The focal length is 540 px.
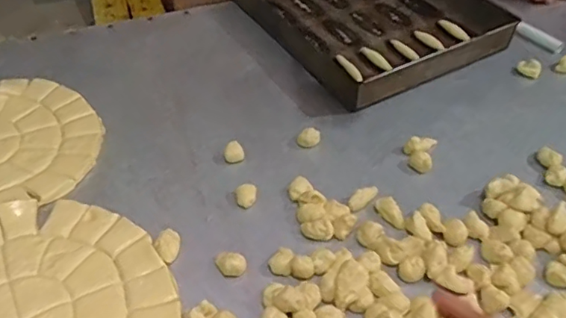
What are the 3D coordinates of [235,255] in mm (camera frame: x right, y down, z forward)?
(-55, 112, 627)

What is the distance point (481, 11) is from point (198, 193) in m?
0.63

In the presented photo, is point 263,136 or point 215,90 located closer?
point 263,136

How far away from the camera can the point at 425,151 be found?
0.76m

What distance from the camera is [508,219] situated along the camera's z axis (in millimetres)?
677

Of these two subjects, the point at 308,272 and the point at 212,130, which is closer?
the point at 308,272

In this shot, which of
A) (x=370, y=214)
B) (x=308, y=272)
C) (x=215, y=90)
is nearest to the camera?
(x=308, y=272)

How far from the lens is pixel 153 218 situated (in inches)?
26.96

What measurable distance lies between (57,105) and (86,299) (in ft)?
1.16

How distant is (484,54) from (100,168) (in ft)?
2.16

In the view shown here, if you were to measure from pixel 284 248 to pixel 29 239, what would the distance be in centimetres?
30.7

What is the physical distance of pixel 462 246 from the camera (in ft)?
2.13

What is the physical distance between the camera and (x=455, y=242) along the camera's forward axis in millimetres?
672

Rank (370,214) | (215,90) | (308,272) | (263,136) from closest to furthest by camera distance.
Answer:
1. (308,272)
2. (370,214)
3. (263,136)
4. (215,90)

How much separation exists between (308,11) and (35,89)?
513mm

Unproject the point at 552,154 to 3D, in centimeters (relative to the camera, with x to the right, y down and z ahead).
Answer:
(37.7, -0.7, 76.2)

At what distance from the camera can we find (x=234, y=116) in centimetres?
84.4

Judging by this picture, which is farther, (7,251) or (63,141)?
(63,141)

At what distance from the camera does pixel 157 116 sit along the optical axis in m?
0.85

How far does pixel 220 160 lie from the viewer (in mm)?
764

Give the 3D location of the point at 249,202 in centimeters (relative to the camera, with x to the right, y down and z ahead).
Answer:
(-4.3, 5.7, 70.5)

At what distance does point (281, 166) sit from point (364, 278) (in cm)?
21.2

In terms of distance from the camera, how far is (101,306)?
0.59 m
